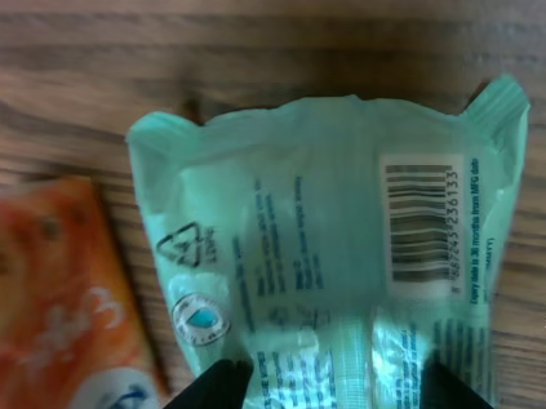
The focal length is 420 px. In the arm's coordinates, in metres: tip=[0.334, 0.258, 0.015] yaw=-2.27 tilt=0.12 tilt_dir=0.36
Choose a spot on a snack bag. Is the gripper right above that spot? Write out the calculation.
Snack bag: pixel (325, 201)
Going straight down, the gripper lands at: (333, 384)
Offset right in the image ≈ -0.001 m
Offset up in the image ≈ 0.043 m
Image right, in the arm's axes = (cos(yaw), sin(yaw)) = (cos(-2.27), sin(-2.27)) = (-0.644, -0.765)
Image up, in the arm's axes = (-sin(yaw), cos(yaw)) = (0.765, -0.644)
Move = offset right × image right + offset up × image up = -0.001 × (-0.644, -0.765) + 0.043 × (0.765, -0.644) = (0.034, -0.027) m
Target = tip + move = (0.334, 0.258) + (0.034, -0.027) = (0.368, 0.231) m
Length of the move = √(0.034² + (-0.027)²) = 0.043 m
Lined up (within 0.02 m)? 0.043 ≥ 0.02, so no
